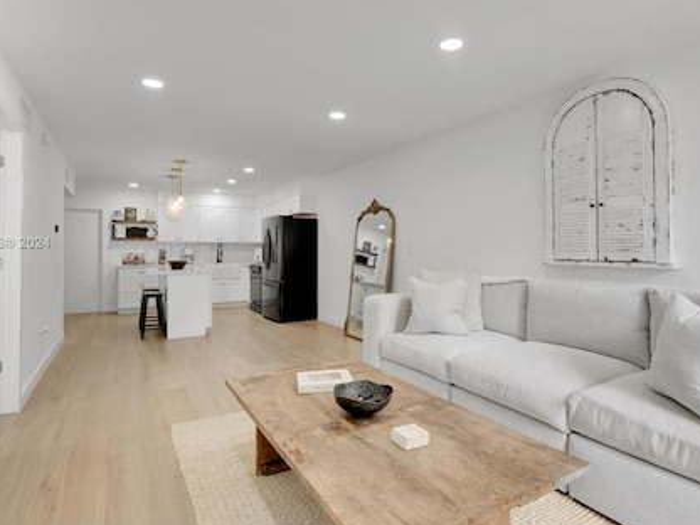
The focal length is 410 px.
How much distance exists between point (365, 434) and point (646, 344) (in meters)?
1.72

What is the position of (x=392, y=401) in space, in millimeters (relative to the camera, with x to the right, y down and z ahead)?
(199, 615, 1867)

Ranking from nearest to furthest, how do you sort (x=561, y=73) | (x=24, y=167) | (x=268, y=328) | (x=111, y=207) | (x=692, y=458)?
1. (x=692, y=458)
2. (x=561, y=73)
3. (x=24, y=167)
4. (x=268, y=328)
5. (x=111, y=207)

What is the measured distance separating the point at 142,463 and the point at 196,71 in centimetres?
234

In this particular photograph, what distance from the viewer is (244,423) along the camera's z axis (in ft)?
9.02

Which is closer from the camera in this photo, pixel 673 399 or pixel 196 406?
pixel 673 399

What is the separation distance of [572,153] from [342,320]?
3.93m

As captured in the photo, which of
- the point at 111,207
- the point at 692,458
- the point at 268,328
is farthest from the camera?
the point at 111,207

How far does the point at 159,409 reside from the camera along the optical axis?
3034mm

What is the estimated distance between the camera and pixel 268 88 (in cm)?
299

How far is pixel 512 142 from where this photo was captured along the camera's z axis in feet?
10.8

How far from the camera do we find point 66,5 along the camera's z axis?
6.50 ft

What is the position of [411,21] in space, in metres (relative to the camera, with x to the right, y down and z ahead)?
(0.32, -1.24, 2.04)

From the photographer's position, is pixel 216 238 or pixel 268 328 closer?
pixel 268 328

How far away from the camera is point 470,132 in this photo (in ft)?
12.2

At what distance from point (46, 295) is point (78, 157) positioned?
2.01m

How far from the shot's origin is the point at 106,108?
3.44m

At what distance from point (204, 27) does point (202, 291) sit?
12.8ft

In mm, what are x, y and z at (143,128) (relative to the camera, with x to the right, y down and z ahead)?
(-1949, -1287, 4011)

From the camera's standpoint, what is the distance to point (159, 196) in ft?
26.8

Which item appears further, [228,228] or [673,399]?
[228,228]

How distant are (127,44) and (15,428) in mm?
2423

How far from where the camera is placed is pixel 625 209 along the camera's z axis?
2.53m
